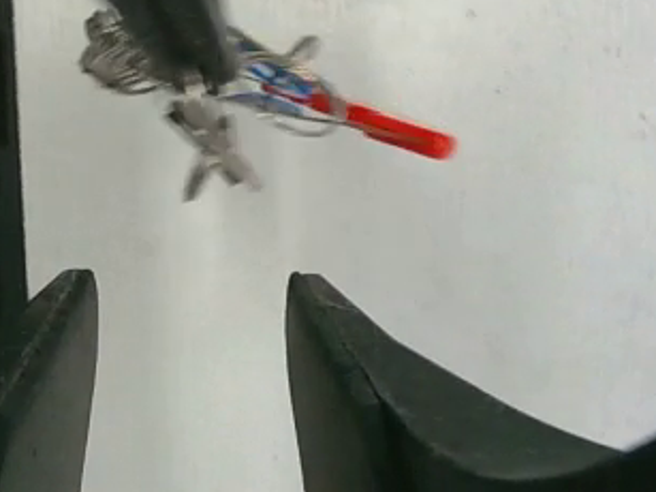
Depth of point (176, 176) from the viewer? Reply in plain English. About 38.7 cm from the camera.
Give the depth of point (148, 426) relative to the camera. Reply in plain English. Close to 41.8 cm.
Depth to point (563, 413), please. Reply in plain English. The depth is 44.4 cm.
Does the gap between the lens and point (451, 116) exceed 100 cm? No
